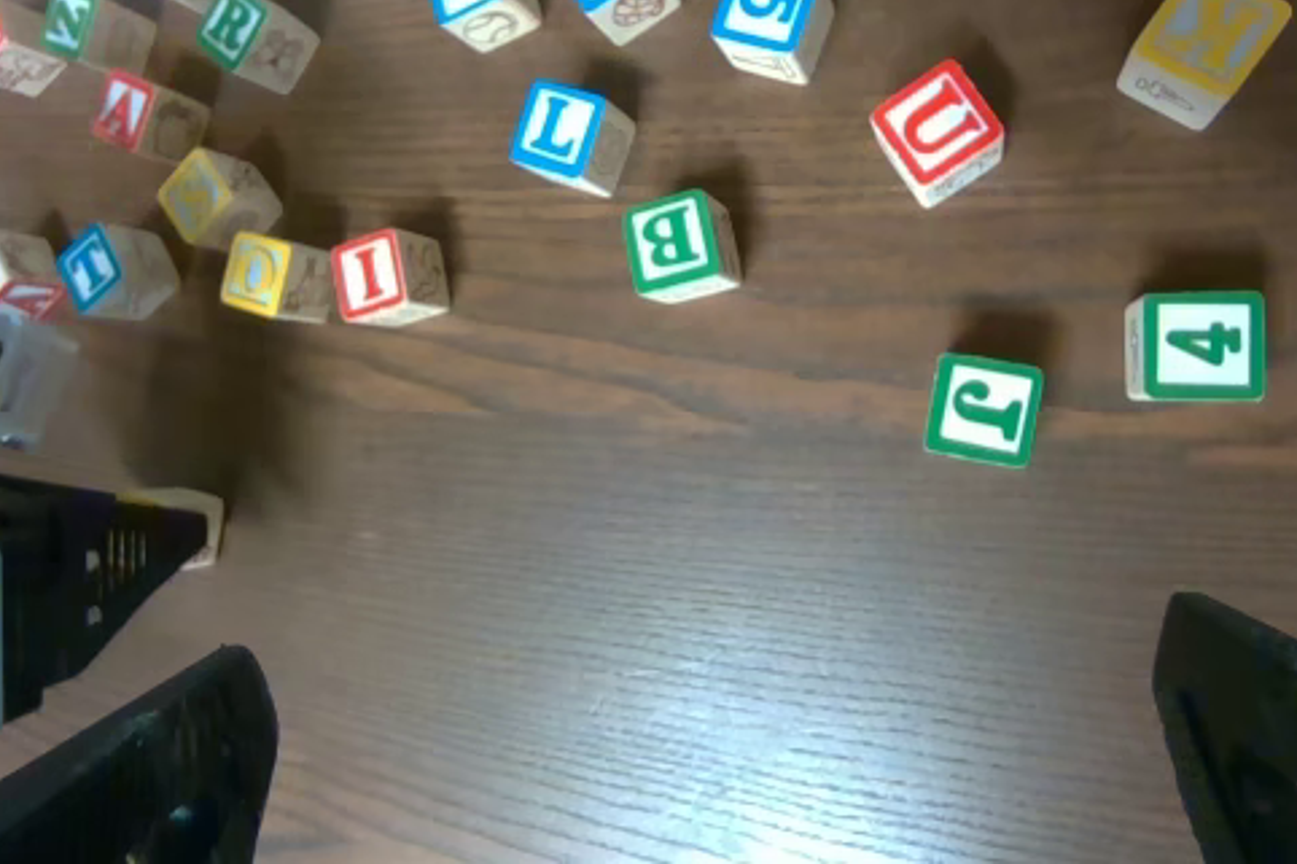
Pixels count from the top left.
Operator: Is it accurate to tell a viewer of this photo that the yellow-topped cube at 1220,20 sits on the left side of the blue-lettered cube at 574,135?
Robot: no
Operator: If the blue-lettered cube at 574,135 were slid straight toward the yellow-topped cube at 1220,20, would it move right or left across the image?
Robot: right
